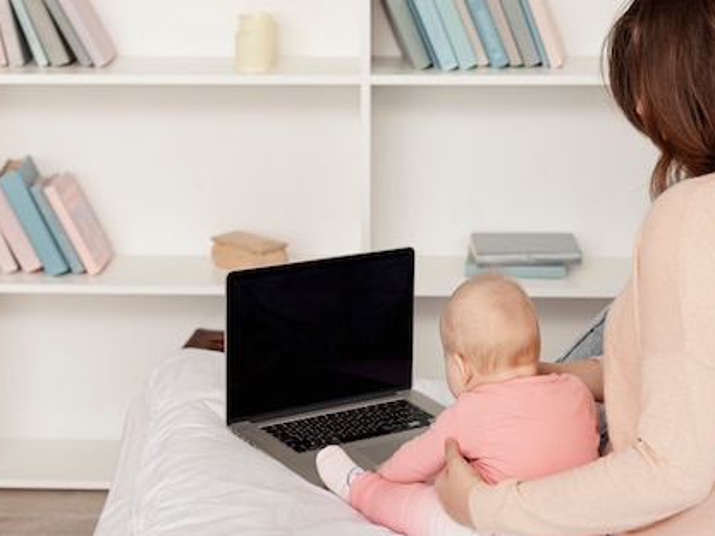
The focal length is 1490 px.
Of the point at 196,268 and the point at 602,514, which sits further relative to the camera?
the point at 196,268

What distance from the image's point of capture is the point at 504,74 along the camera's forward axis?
9.68 ft

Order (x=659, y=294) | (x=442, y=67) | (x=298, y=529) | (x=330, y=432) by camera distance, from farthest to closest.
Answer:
(x=442, y=67) → (x=330, y=432) → (x=298, y=529) → (x=659, y=294)

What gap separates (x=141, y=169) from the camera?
328cm

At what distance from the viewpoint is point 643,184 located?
3245mm

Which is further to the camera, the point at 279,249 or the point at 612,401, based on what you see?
the point at 279,249

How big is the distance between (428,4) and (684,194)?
5.00ft

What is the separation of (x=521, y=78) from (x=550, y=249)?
1.32 feet

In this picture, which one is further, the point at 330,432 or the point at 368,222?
the point at 368,222

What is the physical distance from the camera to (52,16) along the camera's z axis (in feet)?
10.1

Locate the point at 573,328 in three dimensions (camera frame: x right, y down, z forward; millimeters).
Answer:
(487, 138, 3353)

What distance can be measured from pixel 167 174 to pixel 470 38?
2.47 ft

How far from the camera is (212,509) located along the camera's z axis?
73.1 inches

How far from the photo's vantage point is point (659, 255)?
1512 millimetres

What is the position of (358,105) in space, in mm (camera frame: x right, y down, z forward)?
(2, -353, 3234)

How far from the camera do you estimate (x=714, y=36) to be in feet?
5.04

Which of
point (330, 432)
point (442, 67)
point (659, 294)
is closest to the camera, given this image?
point (659, 294)

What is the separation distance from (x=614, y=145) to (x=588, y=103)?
11 cm

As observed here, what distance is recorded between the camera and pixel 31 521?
3111 millimetres

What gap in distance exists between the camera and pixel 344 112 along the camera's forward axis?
3.24 meters

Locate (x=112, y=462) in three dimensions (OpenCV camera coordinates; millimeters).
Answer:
(-548, 437, 3332)

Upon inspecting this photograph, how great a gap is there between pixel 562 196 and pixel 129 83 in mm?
973

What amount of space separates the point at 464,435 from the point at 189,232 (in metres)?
1.65
